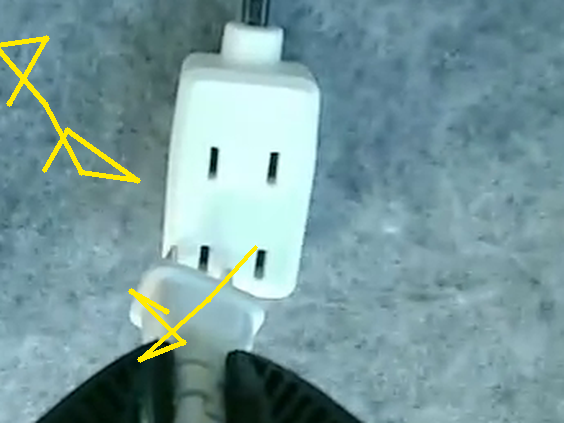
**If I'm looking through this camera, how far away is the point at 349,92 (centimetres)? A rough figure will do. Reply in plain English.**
19 cm or so.

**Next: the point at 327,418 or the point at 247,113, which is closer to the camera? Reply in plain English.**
That's the point at 327,418.

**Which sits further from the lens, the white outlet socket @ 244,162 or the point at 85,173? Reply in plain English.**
Probably the point at 85,173.

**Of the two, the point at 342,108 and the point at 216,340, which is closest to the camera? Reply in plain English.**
Closer: the point at 216,340

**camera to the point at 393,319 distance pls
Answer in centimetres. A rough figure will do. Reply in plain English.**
Its depth is about 23 cm.

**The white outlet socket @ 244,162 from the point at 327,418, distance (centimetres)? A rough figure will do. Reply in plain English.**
It comes to 6 cm.

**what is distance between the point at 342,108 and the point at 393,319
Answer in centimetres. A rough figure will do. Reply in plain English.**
That's roughly 7 cm.

